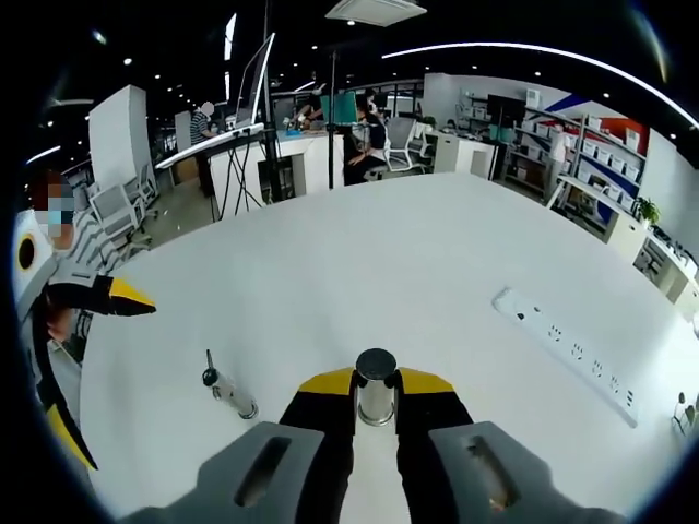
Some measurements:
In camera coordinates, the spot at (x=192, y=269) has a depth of 27.8 centimeters.
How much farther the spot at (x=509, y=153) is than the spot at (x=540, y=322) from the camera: 371.8 centimeters.
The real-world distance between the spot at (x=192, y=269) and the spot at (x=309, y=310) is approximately 21.1 centimeters.
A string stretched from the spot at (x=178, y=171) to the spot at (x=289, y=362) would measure 518.2 centimeters.
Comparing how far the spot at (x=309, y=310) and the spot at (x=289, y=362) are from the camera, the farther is the spot at (x=309, y=310).
